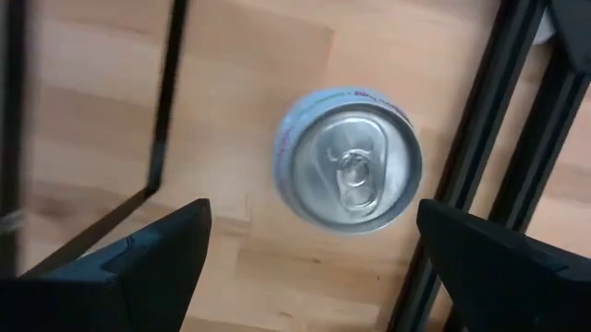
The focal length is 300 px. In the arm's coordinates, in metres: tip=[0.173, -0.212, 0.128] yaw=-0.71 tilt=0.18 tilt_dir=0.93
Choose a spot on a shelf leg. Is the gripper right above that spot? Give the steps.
Shelf leg: pixel (162, 110)
Spot straight below the gripper: (319, 203)
Error right in the picture ≈ -0.113 m
Error up in the picture ≈ 0.038 m
Picture right, in the arm's axes = (cos(yaw), sin(yaw)) = (cos(-0.71), sin(-0.71)) = (0.758, -0.652)
Picture up, in the arm's axes = (-sin(yaw), cos(yaw)) = (0.652, 0.758)
Move = error right × picture right + error up × picture up = -0.113 × (0.758, -0.652) + 0.038 × (0.652, 0.758) = (-0.061, 0.102) m
Goal = tip + move = (0.173, -0.212) + (-0.061, 0.102) = (0.112, -0.110) m
Length of the move = √((-0.061)² + 0.102²) = 0.119 m
Lined up (within 0.02 m)? 0.119 ≥ 0.02, so no
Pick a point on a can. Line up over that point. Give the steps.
Can: pixel (349, 159)
Spot straight below the gripper: (319, 203)
Error right in the picture ≈ 0.012 m
Error up in the picture ≈ 0.018 m
Picture right, in the arm's axes = (cos(yaw), sin(yaw)) = (cos(-0.71), sin(-0.71)) = (0.758, -0.652)
Picture up, in the arm's axes = (-sin(yaw), cos(yaw)) = (0.652, 0.758)
Move = error right × picture right + error up × picture up = 0.012 × (0.758, -0.652) + 0.018 × (0.652, 0.758) = (0.021, 0.006) m
Goal = tip + move = (0.173, -0.212) + (0.021, 0.006) = (0.194, -0.206) m
Length of the move = √(0.021² + 0.006²) = 0.022 m
Lined up before moving (within 0.02 m)? 0.022 ≥ 0.02, so no
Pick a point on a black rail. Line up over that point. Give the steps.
Black rail: pixel (480, 166)
Spot straight below the gripper: (319, 203)
Error right in the picture ≈ 0.137 m
Error up in the picture ≈ -0.006 m (measured in the arm's xy plane; from this camera angle, the point appears above the landing spot)
Picture right, in the arm's axes = (cos(yaw), sin(yaw)) = (cos(-0.71), sin(-0.71)) = (0.758, -0.652)
Picture up, in the arm's axes = (-sin(yaw), cos(yaw)) = (0.652, 0.758)
Move = error right × picture right + error up × picture up = 0.137 × (0.758, -0.652) + (-0.006) × (0.652, 0.758) = (0.100, -0.094) m
Goal = tip + move = (0.173, -0.212) + (0.100, -0.094) = (0.273, -0.306) m
Length of the move = √(0.100² + (-0.094)²) = 0.137 m
Lined up before moving (within 0.02 m)? 0.137 ≥ 0.02, so no
